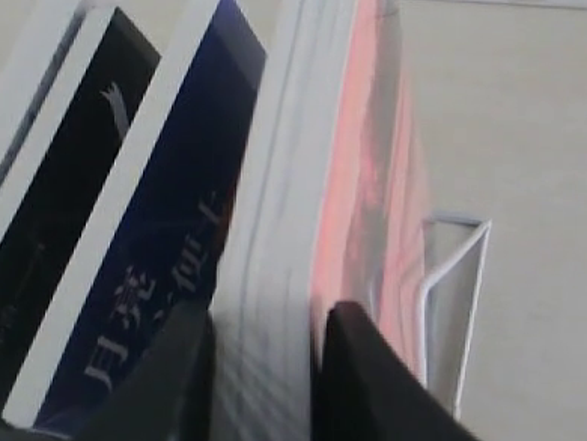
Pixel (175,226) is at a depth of 9.2 inches.
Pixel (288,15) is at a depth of 5.4 inches.
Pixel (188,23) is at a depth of 9.1 inches.
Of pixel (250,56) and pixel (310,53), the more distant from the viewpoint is pixel (250,56).
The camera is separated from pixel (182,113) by 8.9 inches.
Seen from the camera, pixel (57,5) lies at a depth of 9.8 inches.
